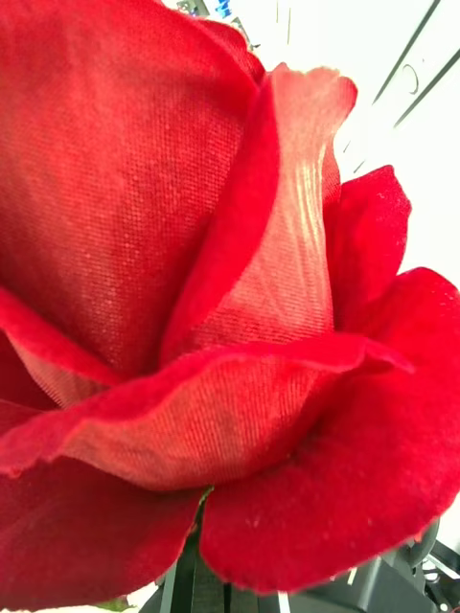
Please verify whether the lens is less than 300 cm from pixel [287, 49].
no
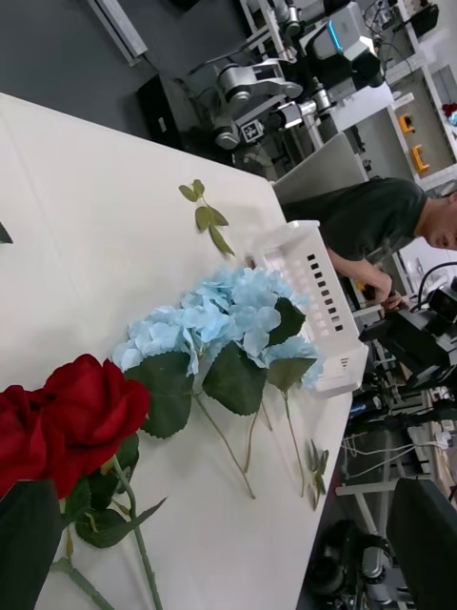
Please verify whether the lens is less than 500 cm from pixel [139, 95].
yes
